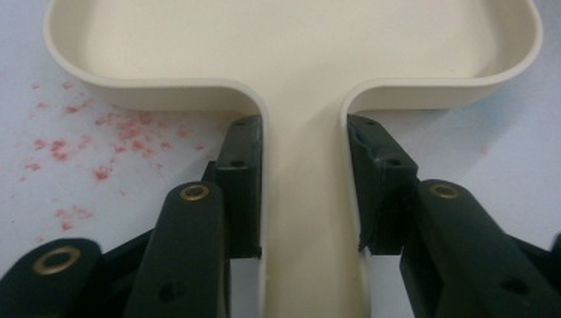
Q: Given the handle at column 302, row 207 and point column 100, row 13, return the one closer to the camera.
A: handle at column 302, row 207
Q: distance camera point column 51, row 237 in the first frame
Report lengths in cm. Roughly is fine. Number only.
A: 12
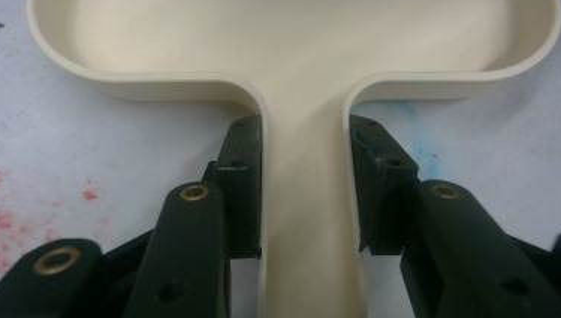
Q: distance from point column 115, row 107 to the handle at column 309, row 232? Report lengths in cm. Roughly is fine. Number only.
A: 8
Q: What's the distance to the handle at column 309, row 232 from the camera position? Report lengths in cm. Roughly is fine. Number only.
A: 10
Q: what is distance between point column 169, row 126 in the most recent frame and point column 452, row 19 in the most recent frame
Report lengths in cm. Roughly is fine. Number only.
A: 11
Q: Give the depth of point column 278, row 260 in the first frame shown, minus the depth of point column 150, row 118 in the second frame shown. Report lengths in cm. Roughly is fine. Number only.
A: -2
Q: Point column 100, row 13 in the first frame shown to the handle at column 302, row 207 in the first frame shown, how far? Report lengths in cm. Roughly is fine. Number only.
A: 11
